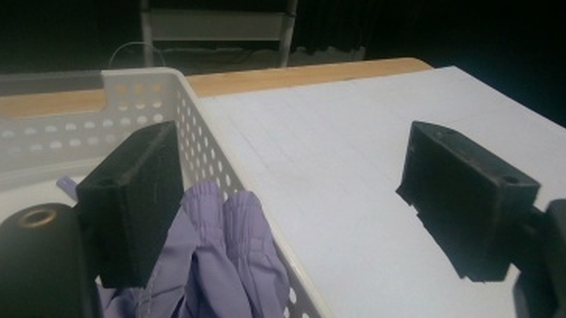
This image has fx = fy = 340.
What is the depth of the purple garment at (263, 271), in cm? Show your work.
Physical span ~ 2.1 cm
Edge pixels: (241, 278), (283, 266)
Span in pixels = sqrt((283 - 241)**2 + (278 - 266)**2) = 44 px
Distance = focal length * physical span / span in pixels = 340 * 2.1 / 44 = 16.2 cm
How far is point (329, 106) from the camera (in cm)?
47.9
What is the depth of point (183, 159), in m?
0.33
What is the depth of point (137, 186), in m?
0.07
